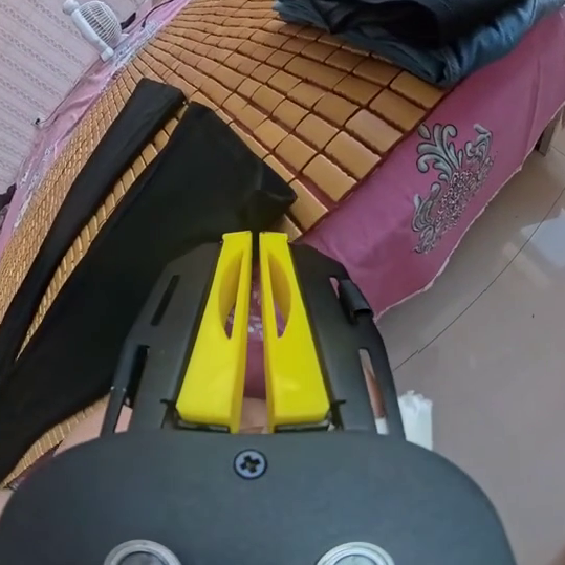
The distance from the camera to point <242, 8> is 0.38 meters.
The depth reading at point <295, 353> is 0.08 meters.
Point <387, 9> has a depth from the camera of 0.14 meters.
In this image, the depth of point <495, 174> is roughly 0.29 meters.
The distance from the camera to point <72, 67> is 1.26 meters.
